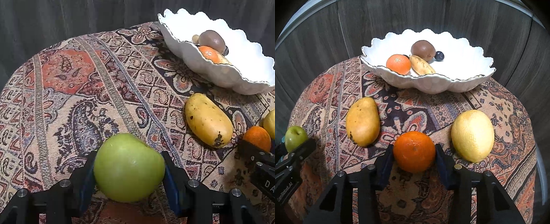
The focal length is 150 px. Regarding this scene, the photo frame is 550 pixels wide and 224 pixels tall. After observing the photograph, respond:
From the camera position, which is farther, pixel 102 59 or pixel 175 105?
pixel 102 59

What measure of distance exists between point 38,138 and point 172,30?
1.029 ft

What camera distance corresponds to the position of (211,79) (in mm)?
210

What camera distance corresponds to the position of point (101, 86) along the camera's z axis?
8.16 inches

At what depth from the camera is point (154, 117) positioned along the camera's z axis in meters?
0.185

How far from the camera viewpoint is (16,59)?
28.8cm

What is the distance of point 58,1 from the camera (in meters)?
0.250

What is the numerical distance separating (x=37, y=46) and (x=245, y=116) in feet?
1.588

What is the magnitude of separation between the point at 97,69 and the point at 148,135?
0.445 feet

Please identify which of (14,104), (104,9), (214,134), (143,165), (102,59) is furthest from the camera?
(104,9)

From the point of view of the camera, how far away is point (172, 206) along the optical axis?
2.73 inches

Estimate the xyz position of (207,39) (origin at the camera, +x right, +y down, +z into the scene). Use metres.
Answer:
(0.147, -0.151, 0.265)

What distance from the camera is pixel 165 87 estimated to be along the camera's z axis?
0.719ft

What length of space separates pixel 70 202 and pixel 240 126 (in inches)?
9.12

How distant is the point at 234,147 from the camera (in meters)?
0.169

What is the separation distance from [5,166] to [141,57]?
26.7 centimetres

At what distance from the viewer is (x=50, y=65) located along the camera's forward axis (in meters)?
0.228

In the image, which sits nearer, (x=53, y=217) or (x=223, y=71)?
(x=53, y=217)

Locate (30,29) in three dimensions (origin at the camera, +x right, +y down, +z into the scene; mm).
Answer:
(-257, -205, 258)

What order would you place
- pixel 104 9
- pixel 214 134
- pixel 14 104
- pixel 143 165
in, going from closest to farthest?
1. pixel 143 165
2. pixel 214 134
3. pixel 14 104
4. pixel 104 9

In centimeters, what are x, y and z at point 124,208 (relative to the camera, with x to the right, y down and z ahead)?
(-1.0, 8.6, 11.6)

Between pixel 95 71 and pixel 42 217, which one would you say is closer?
pixel 42 217

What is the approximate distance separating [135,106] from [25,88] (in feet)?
0.581
